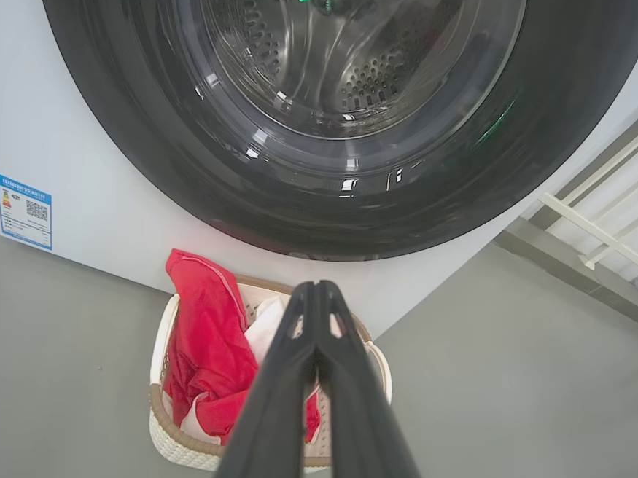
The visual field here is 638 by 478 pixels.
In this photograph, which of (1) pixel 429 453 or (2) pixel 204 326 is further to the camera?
(1) pixel 429 453

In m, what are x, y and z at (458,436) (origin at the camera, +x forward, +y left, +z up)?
(0.749, -0.309, -0.436)

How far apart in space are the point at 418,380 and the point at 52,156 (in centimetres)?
78.5

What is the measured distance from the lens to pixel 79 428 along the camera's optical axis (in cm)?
40.0

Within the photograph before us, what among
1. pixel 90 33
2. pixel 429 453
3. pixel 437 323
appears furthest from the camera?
pixel 437 323

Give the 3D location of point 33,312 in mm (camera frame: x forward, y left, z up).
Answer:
(453, 383, -99)

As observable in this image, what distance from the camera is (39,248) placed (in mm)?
496

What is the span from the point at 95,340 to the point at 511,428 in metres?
0.953

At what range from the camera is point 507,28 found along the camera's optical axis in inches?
13.12

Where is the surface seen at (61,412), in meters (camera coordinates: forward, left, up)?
(0.400, 0.310, -0.209)

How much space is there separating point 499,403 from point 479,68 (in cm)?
86.7

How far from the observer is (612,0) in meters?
0.283

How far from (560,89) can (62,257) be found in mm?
661

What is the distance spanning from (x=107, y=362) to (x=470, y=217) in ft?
1.662

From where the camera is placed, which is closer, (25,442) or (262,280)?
(25,442)

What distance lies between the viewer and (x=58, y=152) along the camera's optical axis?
39.5cm

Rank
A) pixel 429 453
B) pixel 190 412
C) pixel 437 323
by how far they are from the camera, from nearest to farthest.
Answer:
1. pixel 190 412
2. pixel 429 453
3. pixel 437 323

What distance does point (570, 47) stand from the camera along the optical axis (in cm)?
31.7

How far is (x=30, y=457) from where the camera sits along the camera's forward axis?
35.6 centimetres

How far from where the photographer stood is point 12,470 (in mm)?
340

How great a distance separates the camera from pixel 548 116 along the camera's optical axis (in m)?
0.350

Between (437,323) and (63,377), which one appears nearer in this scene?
(63,377)

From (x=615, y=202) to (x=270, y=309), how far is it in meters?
1.664
